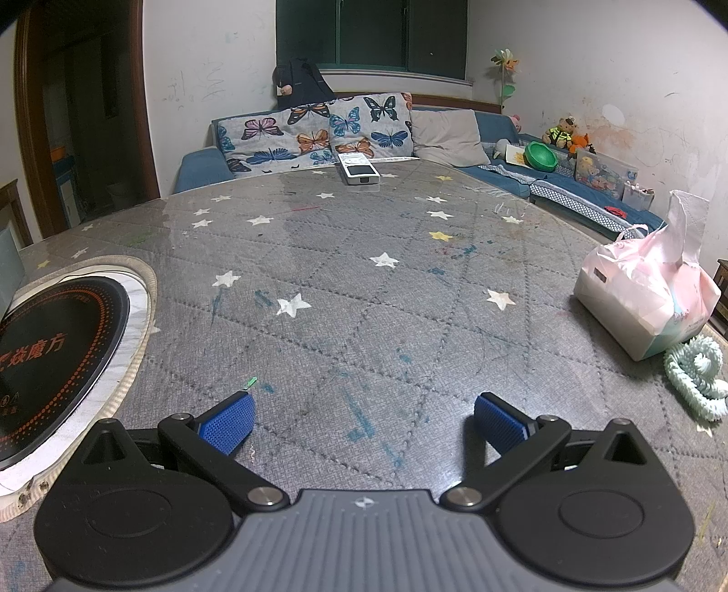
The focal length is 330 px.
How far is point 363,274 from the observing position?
0.256 m

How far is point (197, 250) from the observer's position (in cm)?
29.3

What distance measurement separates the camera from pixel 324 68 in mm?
2276

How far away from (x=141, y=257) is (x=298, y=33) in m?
2.838

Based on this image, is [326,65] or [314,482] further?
[326,65]

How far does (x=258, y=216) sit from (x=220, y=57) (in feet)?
6.187

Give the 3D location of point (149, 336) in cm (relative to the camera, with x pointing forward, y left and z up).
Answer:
(19.7, 14.6, -1.5)

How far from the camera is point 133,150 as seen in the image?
243.2 cm

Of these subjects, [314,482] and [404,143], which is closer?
[314,482]

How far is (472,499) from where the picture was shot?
0.176 ft

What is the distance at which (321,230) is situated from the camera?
0.322 metres

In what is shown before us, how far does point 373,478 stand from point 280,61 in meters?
2.241

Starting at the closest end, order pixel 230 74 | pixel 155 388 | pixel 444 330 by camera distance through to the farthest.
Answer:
pixel 155 388 < pixel 444 330 < pixel 230 74

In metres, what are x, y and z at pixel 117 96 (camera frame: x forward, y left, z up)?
(2.093, 2.403, 2.114)

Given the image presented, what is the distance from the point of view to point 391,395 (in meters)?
0.164

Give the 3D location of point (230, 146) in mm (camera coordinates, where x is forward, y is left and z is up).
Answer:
(1541, 709, 887)

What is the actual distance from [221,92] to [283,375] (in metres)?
2.075

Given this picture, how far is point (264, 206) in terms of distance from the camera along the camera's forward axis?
383 mm

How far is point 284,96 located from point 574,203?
1739 millimetres

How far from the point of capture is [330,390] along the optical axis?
6.57 inches

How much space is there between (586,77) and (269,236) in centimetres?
300.2

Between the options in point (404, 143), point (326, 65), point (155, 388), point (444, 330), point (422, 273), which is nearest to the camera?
point (155, 388)

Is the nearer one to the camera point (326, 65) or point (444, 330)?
point (444, 330)
